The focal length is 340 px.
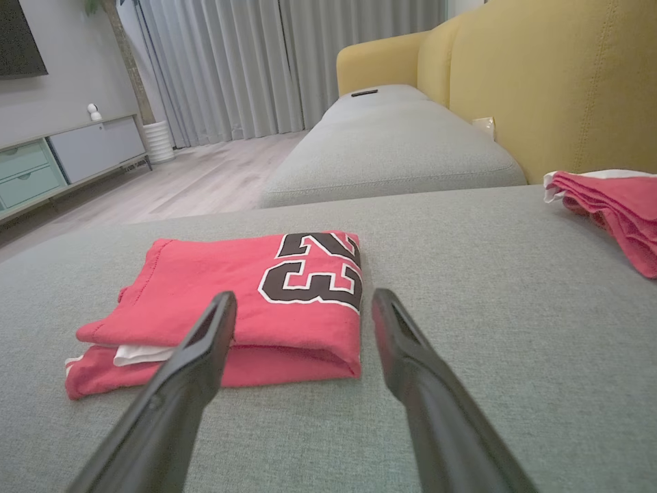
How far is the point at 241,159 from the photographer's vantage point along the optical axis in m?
2.92

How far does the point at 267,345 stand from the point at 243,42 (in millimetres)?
4066

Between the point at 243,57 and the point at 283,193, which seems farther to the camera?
the point at 243,57

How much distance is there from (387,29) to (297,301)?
3869mm

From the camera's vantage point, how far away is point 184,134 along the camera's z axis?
4.03 m

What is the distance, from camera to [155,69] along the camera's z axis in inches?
146.59

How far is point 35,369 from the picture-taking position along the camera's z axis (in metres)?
0.24

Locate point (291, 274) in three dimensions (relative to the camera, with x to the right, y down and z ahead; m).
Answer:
(-0.027, 0.020, 0.239)

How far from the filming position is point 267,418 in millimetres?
187

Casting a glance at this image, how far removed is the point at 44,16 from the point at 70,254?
3170 millimetres

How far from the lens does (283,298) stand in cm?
22.1

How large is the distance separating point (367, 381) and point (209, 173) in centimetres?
260.8

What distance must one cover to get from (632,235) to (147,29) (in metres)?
4.56

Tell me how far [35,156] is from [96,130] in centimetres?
58.8

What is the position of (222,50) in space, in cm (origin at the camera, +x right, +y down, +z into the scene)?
(-112.6, -206.7, 360.0)

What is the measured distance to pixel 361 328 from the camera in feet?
0.77

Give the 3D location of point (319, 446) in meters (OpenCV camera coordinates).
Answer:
(-0.004, 0.107, 0.172)

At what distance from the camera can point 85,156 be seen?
90.81 inches

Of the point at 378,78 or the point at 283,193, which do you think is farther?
the point at 378,78

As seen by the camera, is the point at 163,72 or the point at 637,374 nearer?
the point at 637,374

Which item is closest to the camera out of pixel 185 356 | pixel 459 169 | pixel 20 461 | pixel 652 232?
pixel 185 356

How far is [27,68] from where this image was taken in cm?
215.5

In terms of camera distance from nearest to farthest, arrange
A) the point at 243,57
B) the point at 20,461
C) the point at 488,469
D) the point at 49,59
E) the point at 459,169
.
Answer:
the point at 488,469 → the point at 20,461 → the point at 459,169 → the point at 49,59 → the point at 243,57
